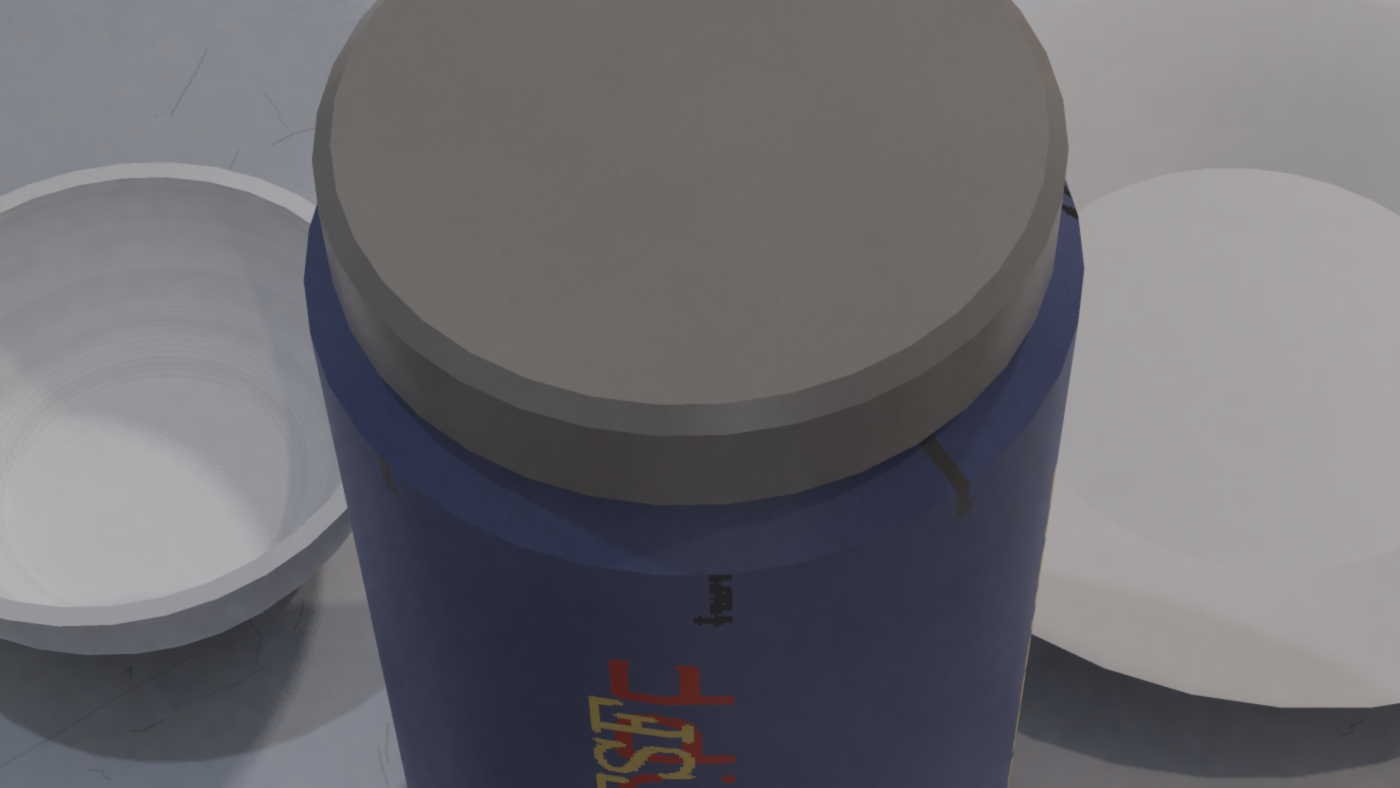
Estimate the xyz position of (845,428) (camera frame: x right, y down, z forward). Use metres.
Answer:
(0.013, 0.003, 0.250)

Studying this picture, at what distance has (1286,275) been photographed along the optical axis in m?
0.435

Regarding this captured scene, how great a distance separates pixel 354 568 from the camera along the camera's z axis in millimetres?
410

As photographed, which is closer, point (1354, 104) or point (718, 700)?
point (718, 700)

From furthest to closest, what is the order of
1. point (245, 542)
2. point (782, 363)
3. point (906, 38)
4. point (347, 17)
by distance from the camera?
point (347, 17), point (245, 542), point (906, 38), point (782, 363)

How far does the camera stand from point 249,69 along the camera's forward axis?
471 mm

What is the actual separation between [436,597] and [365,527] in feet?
0.045

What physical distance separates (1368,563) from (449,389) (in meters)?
0.193

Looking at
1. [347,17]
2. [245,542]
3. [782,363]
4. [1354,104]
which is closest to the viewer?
[782,363]

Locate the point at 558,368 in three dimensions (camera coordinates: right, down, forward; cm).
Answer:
(-1.3, -0.2, 24.8)

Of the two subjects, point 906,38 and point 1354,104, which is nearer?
point 906,38

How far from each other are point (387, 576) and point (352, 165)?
0.049 m

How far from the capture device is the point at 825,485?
0.849ft

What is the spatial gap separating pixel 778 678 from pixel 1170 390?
0.534 feet

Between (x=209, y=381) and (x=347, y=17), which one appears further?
(x=347, y=17)

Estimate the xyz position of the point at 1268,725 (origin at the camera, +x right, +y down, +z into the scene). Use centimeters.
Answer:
(8.1, 4.7, 39.2)

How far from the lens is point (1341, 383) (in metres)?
0.422

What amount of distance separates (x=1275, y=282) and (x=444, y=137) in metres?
0.205

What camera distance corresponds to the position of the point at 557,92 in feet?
0.880

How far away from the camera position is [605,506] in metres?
0.258

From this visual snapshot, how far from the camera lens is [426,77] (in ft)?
0.885

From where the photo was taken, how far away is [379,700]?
397 millimetres
